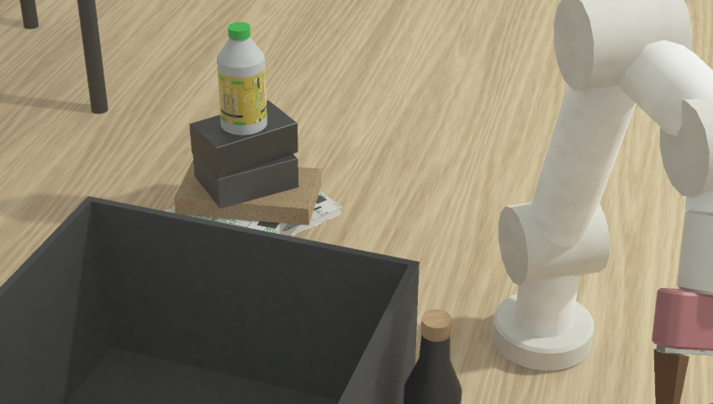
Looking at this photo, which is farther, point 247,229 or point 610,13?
point 247,229

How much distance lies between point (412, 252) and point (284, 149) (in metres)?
0.229

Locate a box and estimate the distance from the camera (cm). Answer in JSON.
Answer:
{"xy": [243, 148], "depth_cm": 165.8}

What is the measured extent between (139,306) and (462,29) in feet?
3.509

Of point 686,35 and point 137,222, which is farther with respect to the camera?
point 137,222

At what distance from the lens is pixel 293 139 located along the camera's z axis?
5.578ft

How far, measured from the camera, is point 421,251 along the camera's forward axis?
5.585ft

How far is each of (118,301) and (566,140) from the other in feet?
1.881

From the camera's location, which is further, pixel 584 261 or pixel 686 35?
pixel 584 261

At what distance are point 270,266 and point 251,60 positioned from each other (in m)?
0.360

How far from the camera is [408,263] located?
1.303 m

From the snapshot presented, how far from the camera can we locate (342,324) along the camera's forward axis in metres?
1.375

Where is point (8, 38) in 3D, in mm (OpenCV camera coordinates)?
(-650, -306, 2272)

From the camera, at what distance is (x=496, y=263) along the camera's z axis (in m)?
1.680

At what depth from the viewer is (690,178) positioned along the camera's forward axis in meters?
1.158

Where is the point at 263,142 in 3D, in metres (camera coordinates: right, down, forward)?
(-0.128, -0.082, 1.673)

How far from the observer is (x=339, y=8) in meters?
2.391

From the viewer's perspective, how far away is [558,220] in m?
1.375
